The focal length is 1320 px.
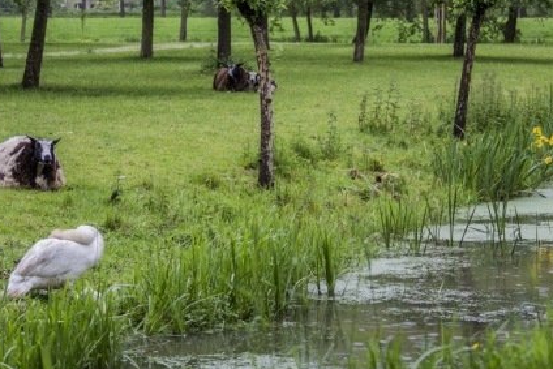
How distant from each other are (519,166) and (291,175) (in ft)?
10.9

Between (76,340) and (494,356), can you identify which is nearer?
(494,356)

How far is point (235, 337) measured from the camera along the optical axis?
11559 mm

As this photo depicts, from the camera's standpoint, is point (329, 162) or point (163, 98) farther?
point (163, 98)

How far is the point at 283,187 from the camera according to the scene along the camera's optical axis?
736 inches

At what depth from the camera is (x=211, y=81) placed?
1578 inches

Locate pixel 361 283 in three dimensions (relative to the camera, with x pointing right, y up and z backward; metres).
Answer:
(0.88, -1.02, -13.59)

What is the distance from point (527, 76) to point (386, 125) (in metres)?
18.7

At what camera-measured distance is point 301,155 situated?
69.6 feet

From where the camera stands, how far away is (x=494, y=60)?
53279mm

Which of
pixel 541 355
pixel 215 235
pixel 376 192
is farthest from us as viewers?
pixel 376 192

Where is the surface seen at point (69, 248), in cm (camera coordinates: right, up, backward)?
(-187, -58, -1191)

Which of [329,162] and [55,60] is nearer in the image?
[329,162]

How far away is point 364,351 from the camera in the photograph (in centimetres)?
1055

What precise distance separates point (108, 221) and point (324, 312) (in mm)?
4034

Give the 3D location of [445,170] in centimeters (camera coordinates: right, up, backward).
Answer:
(248, 21, -1938)

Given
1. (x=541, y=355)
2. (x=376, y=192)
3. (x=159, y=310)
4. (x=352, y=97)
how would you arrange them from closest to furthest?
(x=541, y=355)
(x=159, y=310)
(x=376, y=192)
(x=352, y=97)

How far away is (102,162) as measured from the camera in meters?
20.4

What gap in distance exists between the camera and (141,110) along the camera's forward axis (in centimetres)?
2908

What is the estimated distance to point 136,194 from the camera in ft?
57.5

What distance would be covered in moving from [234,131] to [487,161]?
7.54 m

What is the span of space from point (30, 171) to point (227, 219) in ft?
9.43

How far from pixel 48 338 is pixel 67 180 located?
8.85 m
